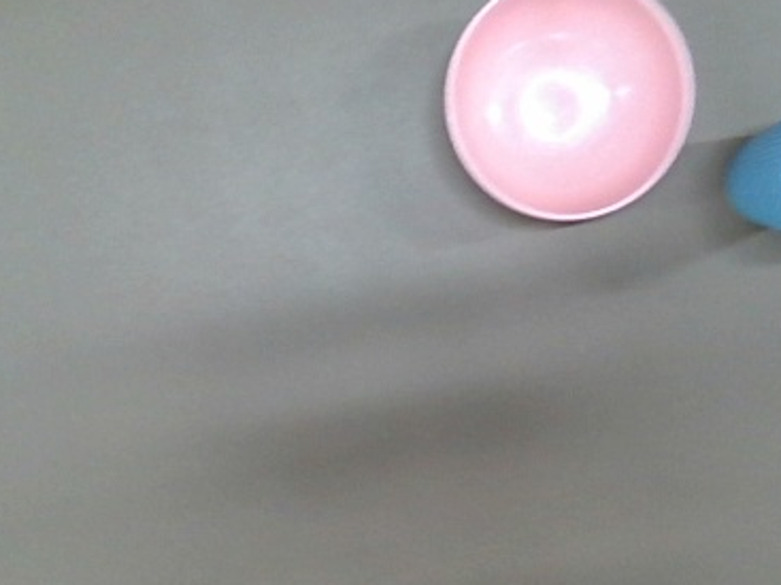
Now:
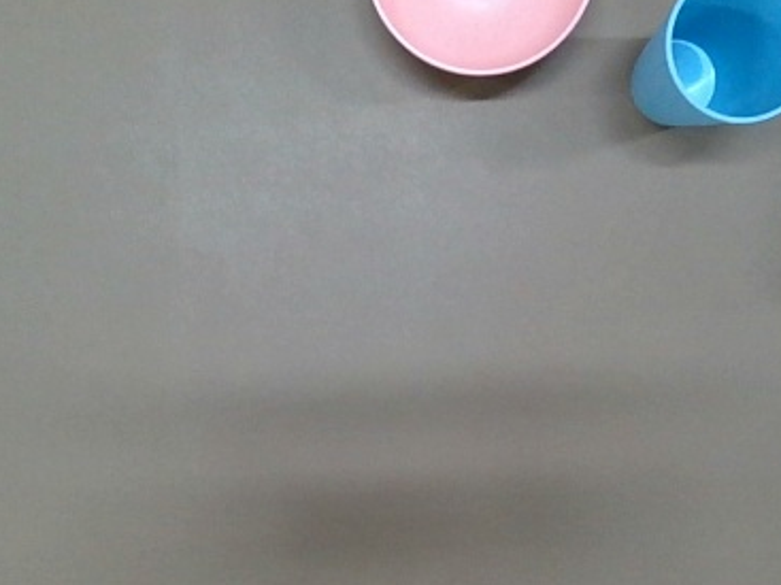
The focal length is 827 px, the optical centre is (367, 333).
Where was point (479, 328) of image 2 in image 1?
[600, 455]
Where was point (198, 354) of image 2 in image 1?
[318, 520]
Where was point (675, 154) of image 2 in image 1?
[780, 252]
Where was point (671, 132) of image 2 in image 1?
[776, 237]
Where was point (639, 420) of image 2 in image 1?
[774, 523]
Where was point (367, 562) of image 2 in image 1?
out of view
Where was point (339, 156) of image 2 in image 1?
[435, 303]
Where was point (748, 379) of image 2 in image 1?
out of view
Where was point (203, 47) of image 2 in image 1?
[281, 213]
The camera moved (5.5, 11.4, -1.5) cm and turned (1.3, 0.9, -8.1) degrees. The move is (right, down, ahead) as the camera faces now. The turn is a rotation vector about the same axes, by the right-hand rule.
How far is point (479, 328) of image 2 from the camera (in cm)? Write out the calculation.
Same point in image 1: (600, 455)
Lens distortion: small
With the camera's turn undone = (600, 455) rotated by (-1.3, -0.9, 8.1) degrees = (566, 504)
Parallax in y = 504 - 328 = 176 px
Pixels from centre = 504 - 333 = 171 px
Depth = (focal length × move down - pixels from centre × move ahead) / parallax = (827 × 11.4 - 171 × (-1.5)) / 176 = (9427.8 - (-256.5)) / 176 = 9684.3 / 176 = 55.0 cm
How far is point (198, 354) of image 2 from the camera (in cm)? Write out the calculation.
Same point in image 1: (318, 520)
Lens distortion: small
With the camera's turn undone = (318, 520) rotated by (-1.3, -0.9, 8.1) degrees = (277, 530)
Parallax in y = 530 - 354 = 176 px
Pixels from centre = 530 - 333 = 197 px
Depth = (focal length × move down - pixels from centre × move ahead) / parallax = (827 × 11.4 - 197 × (-1.5)) / 176 = (9427.8 - (-295.5)) / 176 = 9723.3 / 176 = 55.2 cm
